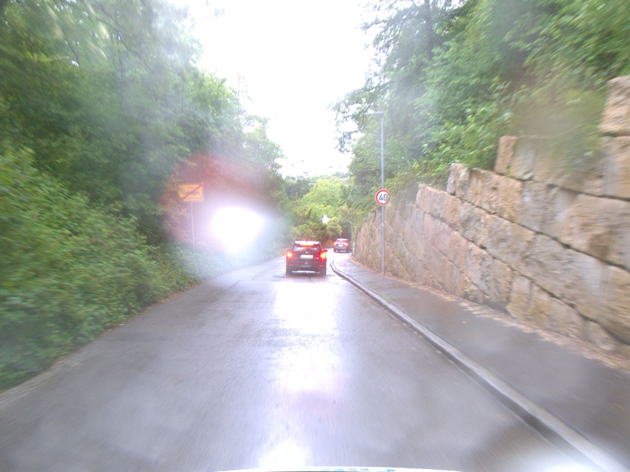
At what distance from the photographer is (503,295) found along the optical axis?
11.1 m

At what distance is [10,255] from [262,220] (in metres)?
39.1

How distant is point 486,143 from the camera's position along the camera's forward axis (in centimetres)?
1365

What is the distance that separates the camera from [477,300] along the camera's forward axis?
12722 mm

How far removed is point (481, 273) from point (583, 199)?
178 inches

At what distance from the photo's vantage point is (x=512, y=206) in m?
10.9

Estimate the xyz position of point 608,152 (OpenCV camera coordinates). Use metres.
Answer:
(3.59, -0.98, 7.77)

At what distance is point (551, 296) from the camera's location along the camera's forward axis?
9171 mm

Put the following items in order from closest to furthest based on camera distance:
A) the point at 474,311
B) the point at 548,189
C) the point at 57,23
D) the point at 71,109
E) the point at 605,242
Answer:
1. the point at 57,23
2. the point at 605,242
3. the point at 548,189
4. the point at 474,311
5. the point at 71,109

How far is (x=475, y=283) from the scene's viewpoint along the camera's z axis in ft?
42.7

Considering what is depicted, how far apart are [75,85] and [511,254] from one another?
13782 mm

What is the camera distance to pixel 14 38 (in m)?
5.54

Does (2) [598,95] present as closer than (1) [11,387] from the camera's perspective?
No

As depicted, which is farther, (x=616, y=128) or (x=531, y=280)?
(x=531, y=280)

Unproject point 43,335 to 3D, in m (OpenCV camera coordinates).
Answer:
(-3.25, 1.14, 7.63)

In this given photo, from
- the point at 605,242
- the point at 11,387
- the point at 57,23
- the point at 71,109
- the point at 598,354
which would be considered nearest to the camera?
the point at 57,23

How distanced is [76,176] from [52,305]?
387 inches

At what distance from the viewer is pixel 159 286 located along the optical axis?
1409cm

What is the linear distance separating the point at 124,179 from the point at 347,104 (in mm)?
20613

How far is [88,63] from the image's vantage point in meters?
5.66

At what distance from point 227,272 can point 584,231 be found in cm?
1992

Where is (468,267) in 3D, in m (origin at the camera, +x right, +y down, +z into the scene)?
(3.29, 0.64, 13.64)

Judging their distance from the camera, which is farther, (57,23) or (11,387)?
(11,387)
